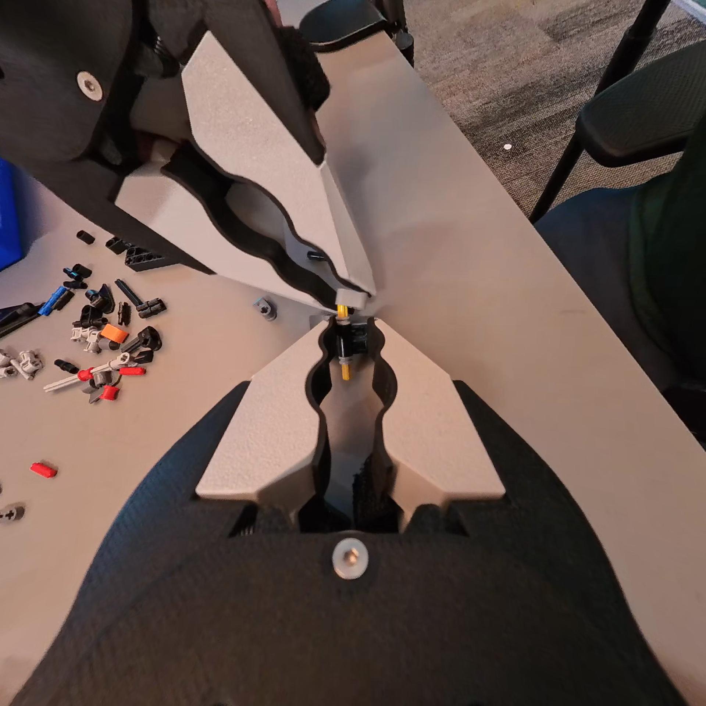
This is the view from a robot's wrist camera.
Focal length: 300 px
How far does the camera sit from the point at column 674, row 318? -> The point at column 674, row 318 sits about 18 centimetres away.
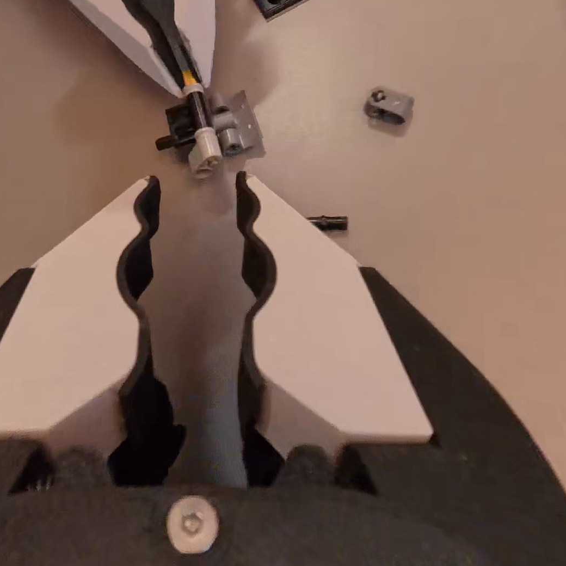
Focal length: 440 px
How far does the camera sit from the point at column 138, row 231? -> The point at column 138, row 231 sits about 10 centimetres away.
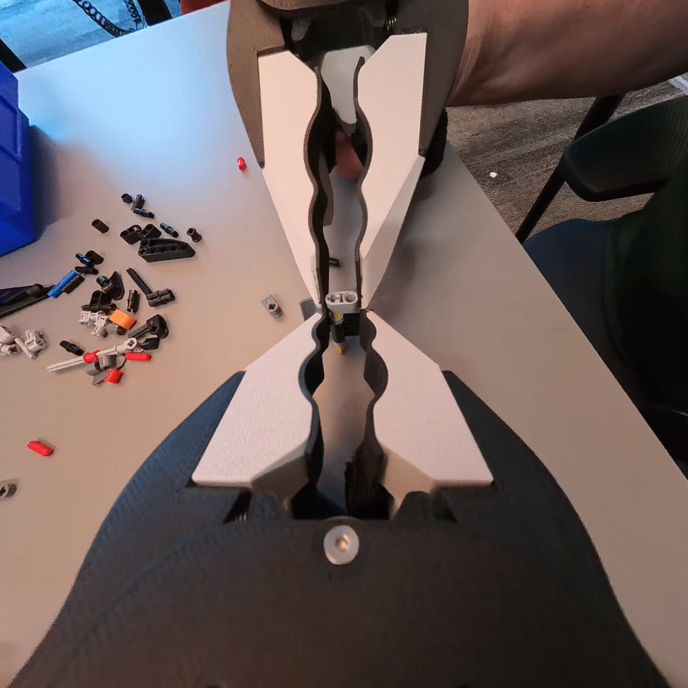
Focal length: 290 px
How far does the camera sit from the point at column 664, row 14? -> The point at column 664, row 14 sits about 17 centimetres away.
